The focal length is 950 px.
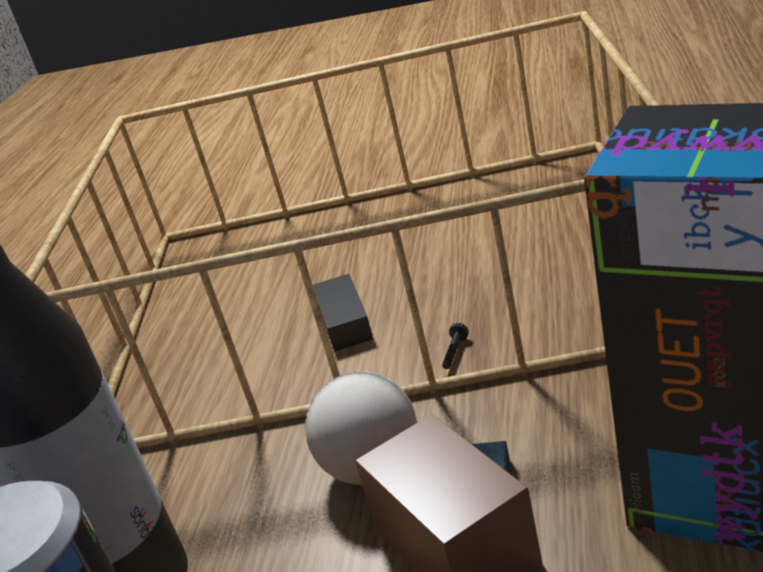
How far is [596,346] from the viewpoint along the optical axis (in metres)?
0.543

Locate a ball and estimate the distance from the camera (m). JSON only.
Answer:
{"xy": [354, 421], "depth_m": 0.455}

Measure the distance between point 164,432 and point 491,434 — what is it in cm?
19.1

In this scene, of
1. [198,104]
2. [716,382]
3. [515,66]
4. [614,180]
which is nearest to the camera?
[614,180]

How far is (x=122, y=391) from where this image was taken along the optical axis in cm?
61.2

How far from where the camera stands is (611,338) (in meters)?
0.372

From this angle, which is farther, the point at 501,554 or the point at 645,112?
the point at 501,554

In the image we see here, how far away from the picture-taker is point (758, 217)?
316mm

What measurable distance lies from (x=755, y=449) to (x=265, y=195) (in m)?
0.534

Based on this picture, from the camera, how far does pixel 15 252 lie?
84.0 cm

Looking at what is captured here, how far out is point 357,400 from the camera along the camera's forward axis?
45.9cm

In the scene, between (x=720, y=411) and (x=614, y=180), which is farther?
(x=720, y=411)

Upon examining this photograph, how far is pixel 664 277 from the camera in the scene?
0.346 m

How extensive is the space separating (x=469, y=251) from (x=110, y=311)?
0.247 m

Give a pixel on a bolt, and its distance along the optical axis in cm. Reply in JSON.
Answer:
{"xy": [457, 336], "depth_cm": 56.7}

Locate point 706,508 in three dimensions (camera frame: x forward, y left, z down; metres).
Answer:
(0.399, -0.136, 0.093)

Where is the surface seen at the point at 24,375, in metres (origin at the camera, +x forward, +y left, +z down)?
(0.373, 0.140, 0.035)

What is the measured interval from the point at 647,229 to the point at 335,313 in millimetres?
292

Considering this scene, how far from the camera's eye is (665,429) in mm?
385
